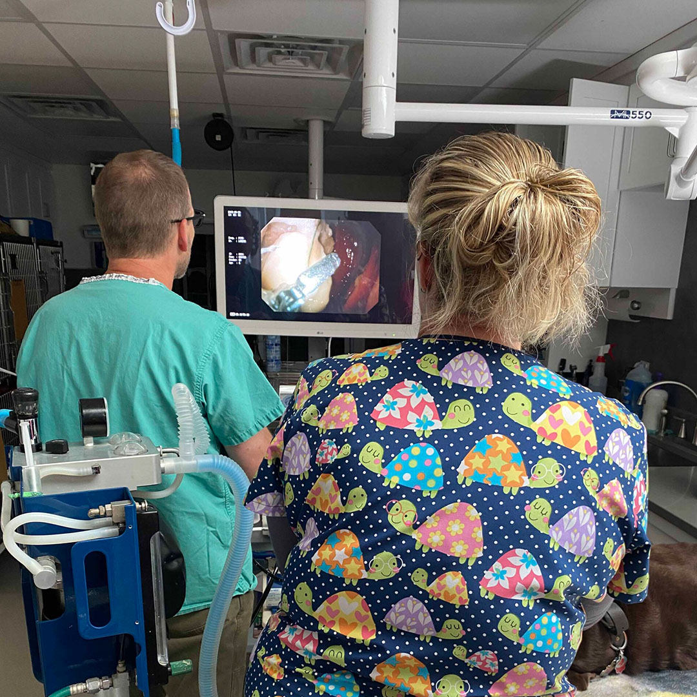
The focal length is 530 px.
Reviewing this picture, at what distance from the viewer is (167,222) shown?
3.51 ft

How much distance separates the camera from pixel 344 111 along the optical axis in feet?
9.20

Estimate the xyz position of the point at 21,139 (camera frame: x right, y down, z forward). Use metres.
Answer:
(-2.23, -1.43, 3.64)

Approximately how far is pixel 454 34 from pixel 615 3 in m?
0.50

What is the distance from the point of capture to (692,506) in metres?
1.76

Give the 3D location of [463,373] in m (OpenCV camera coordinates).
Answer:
(0.13, 0.03, 0.61)

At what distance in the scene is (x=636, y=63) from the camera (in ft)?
6.54

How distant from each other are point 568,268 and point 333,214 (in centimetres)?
115

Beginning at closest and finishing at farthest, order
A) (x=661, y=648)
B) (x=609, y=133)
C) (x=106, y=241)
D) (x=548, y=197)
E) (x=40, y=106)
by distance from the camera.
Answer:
(x=548, y=197) → (x=106, y=241) → (x=661, y=648) → (x=609, y=133) → (x=40, y=106)

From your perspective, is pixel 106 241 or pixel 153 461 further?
pixel 106 241

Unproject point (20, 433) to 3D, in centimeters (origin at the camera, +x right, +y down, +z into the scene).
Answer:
(-36, 9, 59)

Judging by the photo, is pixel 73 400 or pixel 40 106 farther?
pixel 40 106

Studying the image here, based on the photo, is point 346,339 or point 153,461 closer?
point 153,461

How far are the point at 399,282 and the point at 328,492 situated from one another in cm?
118

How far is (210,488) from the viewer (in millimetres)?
1016

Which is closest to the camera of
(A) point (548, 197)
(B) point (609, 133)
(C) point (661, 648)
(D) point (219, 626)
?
(A) point (548, 197)

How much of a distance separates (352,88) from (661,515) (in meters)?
2.11

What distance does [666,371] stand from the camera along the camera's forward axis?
7.16 feet

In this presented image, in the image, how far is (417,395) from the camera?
61cm

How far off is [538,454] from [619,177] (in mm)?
1883

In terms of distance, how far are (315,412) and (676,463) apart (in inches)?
77.4

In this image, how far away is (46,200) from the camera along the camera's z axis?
4473 millimetres

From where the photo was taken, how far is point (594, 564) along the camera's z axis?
2.06 feet
